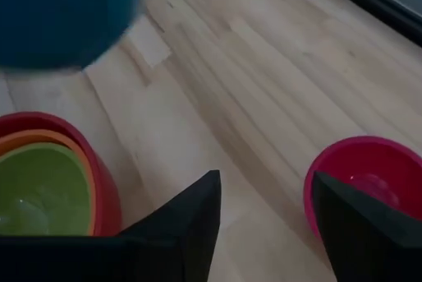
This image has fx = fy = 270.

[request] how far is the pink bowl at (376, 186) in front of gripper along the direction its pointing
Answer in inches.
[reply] 5.1 inches
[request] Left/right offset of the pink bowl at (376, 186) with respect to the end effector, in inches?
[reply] 4.8 inches right
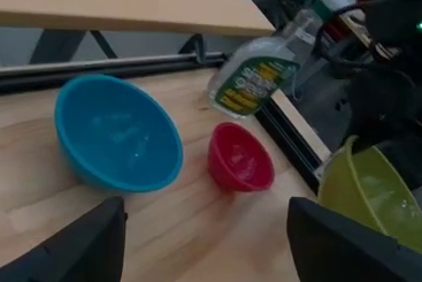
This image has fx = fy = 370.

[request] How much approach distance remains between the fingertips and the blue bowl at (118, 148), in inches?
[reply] 13.0 inches
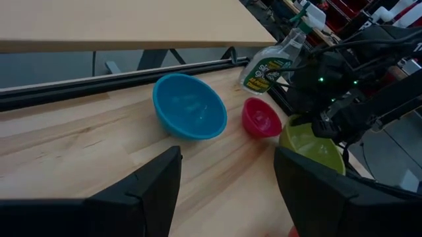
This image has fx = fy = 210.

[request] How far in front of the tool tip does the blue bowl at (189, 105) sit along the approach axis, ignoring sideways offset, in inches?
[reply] 13.6 inches
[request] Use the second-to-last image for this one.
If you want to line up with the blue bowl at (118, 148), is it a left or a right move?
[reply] left
